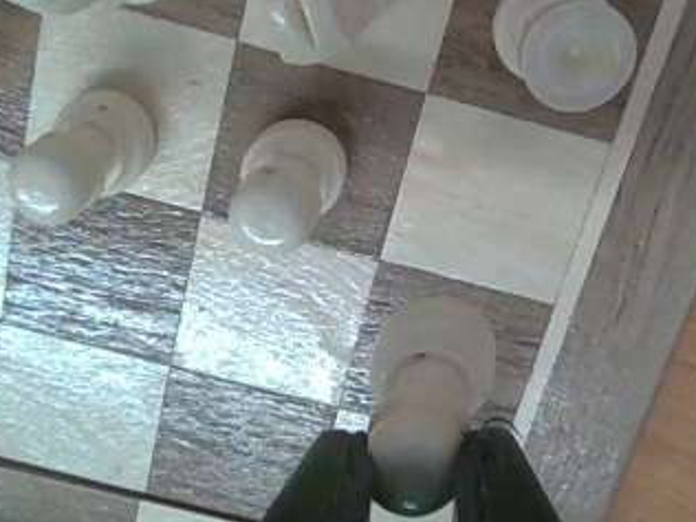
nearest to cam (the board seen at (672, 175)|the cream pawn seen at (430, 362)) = cream pawn
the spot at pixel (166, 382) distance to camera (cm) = 15.9
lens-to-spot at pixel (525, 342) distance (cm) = 15.0
